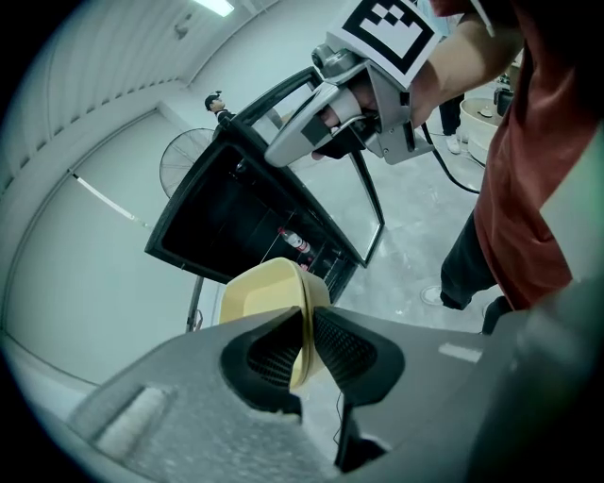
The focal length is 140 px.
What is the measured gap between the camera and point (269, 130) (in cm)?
32.1

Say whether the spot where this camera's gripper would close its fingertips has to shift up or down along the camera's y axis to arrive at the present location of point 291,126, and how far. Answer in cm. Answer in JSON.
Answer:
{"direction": "up", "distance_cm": 15.6}

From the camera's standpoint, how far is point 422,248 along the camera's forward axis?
777 millimetres

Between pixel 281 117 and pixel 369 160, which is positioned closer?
pixel 281 117

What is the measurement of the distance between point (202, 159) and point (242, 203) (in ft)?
0.685

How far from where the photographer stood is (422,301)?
2.150ft

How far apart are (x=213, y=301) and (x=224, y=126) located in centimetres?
173.7

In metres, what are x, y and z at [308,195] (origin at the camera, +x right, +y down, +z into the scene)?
(0.016, -0.138, 0.443)

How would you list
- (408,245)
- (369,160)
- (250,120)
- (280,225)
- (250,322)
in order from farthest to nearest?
(369,160) > (408,245) > (280,225) > (250,120) > (250,322)

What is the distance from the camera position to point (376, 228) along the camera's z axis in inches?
37.72

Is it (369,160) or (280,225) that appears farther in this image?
(369,160)

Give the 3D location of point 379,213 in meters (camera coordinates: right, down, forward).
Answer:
(0.513, -0.169, 0.880)

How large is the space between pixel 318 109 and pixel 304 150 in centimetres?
4.0

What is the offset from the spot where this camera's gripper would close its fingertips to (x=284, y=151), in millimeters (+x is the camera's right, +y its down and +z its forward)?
(-27, -141, 19)

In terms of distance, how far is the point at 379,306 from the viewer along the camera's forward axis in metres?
0.790

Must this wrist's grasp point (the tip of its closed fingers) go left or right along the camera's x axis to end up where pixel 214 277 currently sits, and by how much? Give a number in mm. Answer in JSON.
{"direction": "left", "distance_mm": 269}

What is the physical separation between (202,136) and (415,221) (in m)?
1.874

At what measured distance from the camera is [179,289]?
1305 millimetres

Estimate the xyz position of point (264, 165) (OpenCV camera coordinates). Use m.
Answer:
(-0.107, -0.205, 0.364)

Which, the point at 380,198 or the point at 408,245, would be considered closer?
the point at 408,245

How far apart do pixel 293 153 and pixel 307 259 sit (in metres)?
0.763

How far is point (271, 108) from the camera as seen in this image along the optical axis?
293 millimetres

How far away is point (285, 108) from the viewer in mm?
325

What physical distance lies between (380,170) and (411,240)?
2.616ft

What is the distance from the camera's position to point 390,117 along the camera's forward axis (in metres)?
0.096

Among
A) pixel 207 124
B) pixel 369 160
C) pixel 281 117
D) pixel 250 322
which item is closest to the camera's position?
pixel 250 322

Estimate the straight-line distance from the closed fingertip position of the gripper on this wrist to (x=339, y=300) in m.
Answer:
0.966
